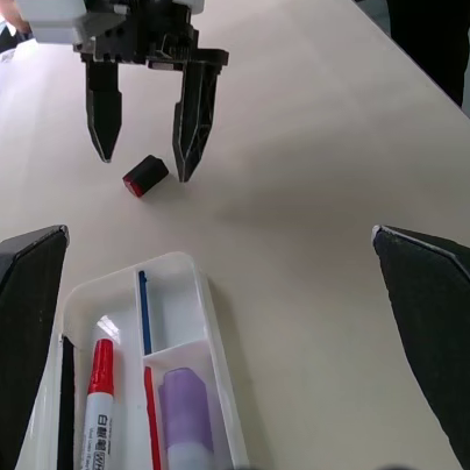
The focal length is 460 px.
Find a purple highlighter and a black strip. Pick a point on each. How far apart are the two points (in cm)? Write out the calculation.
Purple highlighter: at (185, 410), depth ≈ 20.5 cm
Black strip: at (65, 429), depth ≈ 22.5 cm
Gap in the image plane ≈ 6.2 cm
Depth gap = 22.5 − 20.5 = 2.0 cm
Distance = √(gap in the image plane² + depth gap²) = √(6.2² + 2.0²) = 6.5 cm
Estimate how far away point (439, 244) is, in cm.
8.1
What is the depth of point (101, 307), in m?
0.281
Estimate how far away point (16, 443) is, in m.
0.077
